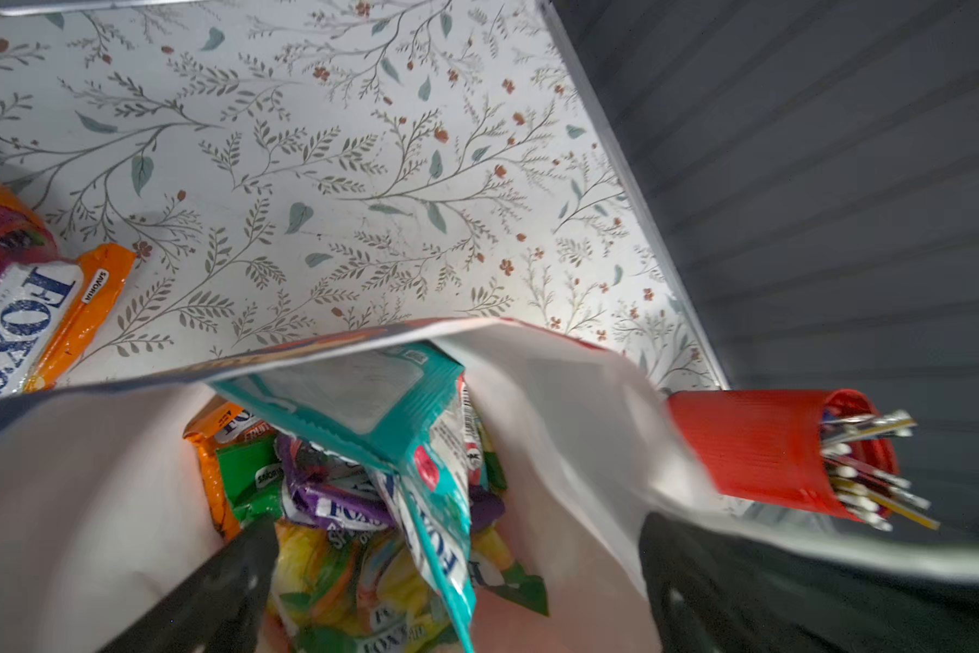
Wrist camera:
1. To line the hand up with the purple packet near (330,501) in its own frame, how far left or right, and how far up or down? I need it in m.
Left 0.063 meters; down 0.069 meters
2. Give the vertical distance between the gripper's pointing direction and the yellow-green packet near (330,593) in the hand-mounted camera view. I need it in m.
Down 0.109 meters
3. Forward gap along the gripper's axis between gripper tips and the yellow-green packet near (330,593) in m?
0.049 meters
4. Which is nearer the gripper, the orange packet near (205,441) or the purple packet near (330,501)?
The purple packet
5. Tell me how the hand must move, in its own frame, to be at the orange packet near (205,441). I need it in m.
Left 0.124 meters; down 0.042 meters; forward 0.080 meters
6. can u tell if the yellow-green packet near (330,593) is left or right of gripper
Left
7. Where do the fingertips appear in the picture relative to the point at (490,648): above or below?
Above
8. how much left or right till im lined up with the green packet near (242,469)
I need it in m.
Left 0.108 meters
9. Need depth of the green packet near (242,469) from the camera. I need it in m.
0.186 meters
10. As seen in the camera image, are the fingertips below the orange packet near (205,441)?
Yes
